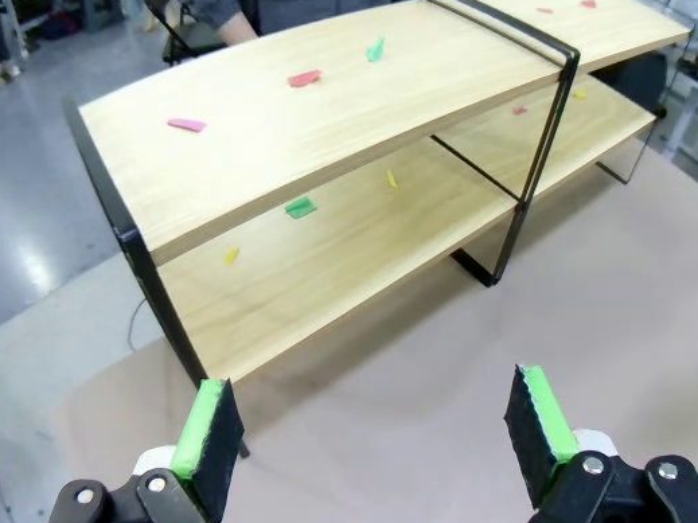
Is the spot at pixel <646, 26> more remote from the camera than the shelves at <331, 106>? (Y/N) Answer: Y
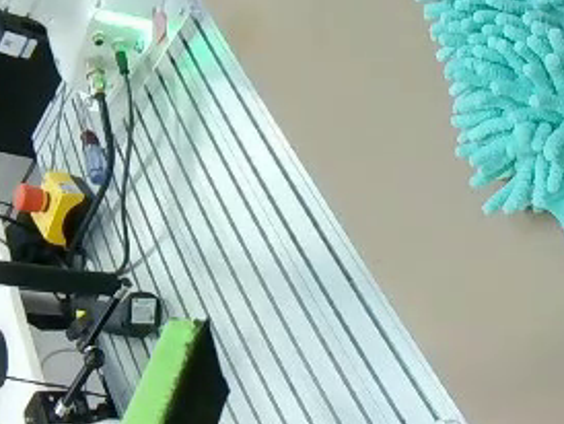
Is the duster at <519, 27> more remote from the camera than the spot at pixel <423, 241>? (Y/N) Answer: N
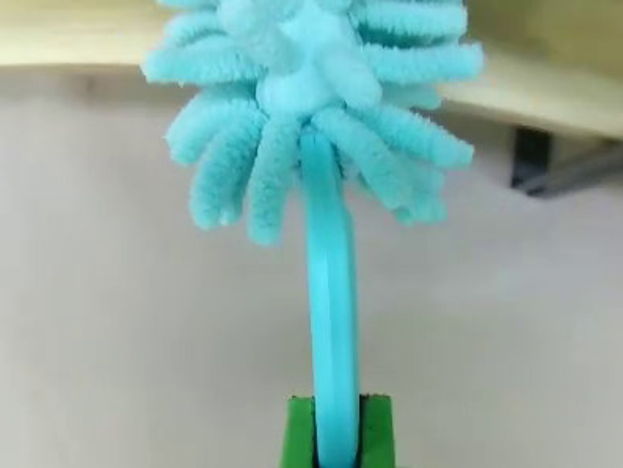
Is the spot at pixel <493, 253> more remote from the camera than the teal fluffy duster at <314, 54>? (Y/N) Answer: Y
